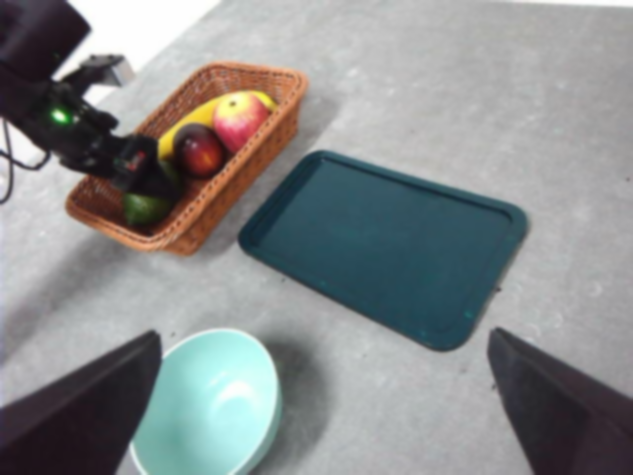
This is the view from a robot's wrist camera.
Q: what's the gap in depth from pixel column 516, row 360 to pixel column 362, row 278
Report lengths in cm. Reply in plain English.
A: I'd say 31.9cm.
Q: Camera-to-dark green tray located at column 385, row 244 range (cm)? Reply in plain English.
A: It's roughly 44.2cm from the lens.
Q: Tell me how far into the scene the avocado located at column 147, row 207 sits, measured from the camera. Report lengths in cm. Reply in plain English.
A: I'd say 50.5cm.
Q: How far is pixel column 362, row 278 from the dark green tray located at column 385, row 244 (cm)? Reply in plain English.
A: 4.4cm or so.
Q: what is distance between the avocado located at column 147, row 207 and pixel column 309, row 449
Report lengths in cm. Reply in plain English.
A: roughly 31.6cm
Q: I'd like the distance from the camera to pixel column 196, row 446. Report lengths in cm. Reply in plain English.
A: Approximately 36.4cm.
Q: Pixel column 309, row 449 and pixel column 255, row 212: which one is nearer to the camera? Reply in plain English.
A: Pixel column 309, row 449 sits closer.
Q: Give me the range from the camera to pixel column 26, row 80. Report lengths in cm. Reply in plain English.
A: That's 36.6cm.
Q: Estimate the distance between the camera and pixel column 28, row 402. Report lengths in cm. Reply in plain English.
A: Roughly 8.4cm from the viewpoint.
